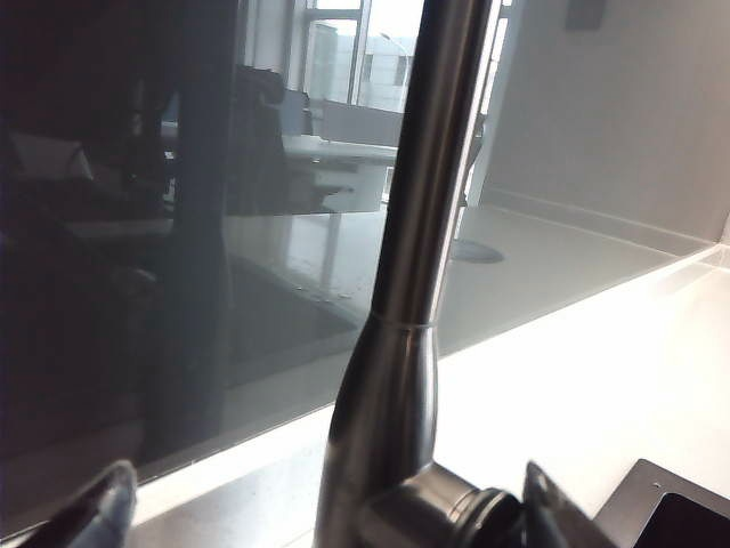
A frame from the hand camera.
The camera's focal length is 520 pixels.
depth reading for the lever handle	168 mm
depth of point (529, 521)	88 mm
